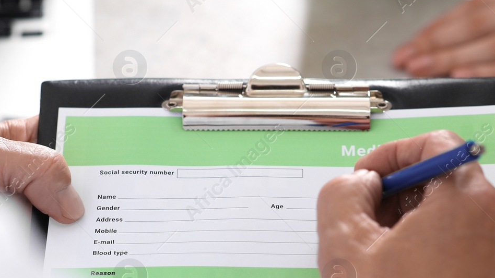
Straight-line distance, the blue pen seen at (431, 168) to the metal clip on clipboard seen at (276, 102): 3.4 inches.
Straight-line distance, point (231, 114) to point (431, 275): 5.0 inches.
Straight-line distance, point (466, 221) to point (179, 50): 10.6 inches.
